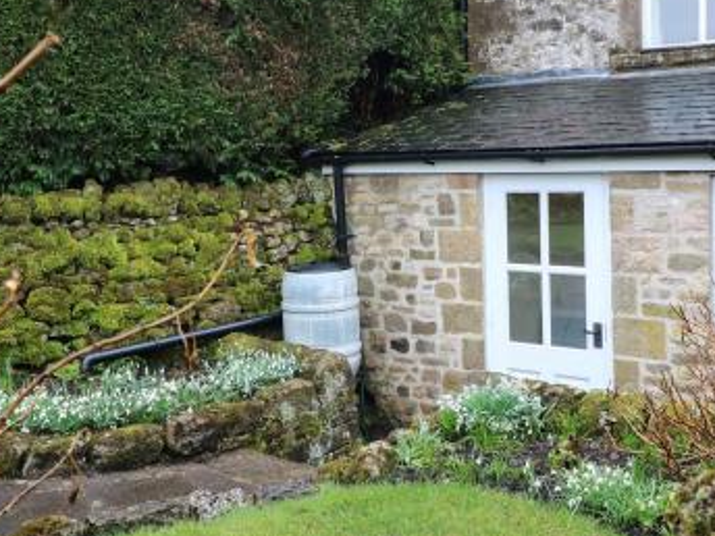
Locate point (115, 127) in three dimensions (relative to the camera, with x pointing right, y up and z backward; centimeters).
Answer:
(-219, 128, -745)

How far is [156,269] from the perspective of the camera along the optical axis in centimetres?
777

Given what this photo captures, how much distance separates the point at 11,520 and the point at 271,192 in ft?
15.3

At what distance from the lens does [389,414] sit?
8.97 m

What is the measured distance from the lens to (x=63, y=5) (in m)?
7.15

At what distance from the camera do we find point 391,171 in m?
8.54

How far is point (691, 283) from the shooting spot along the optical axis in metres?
6.99

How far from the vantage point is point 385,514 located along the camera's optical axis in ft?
14.7

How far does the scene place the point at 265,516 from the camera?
4594mm

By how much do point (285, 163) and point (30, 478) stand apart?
14.6 ft

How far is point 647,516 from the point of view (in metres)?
4.17

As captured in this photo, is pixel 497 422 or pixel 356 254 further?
pixel 356 254

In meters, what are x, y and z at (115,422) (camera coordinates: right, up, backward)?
(-1.71, -1.09, -5.98)

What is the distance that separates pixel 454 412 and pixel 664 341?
7.85 feet

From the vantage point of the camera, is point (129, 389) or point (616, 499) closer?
point (616, 499)

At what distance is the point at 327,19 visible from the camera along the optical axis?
872 cm

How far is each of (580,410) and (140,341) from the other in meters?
3.83

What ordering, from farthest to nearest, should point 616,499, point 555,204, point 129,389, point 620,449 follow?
point 555,204 > point 129,389 > point 620,449 > point 616,499

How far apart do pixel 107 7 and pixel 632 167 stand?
4.94 metres

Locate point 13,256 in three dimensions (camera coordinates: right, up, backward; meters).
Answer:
(-2.90, 0.11, -7.06)

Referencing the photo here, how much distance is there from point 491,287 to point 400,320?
1.13 meters

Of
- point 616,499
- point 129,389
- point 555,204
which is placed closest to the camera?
point 616,499

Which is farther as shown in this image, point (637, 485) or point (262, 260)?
point (262, 260)
